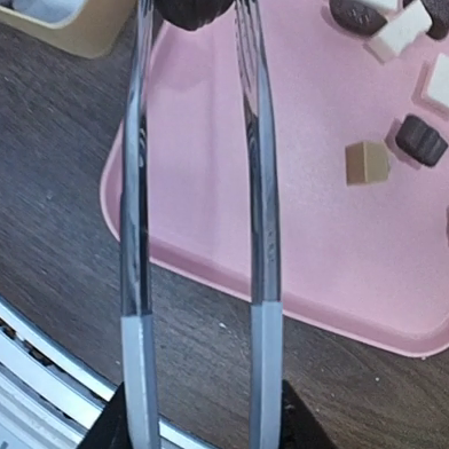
Q1. Which way should the camera turn, right or left, for the tan box at column 73, row 28 to still be visible after whatever is at the centre of the current view has left the frame?
A1. left

Q2. Which side of the photo is the tan box at column 73, row 28 not on, right or left?
A2. right

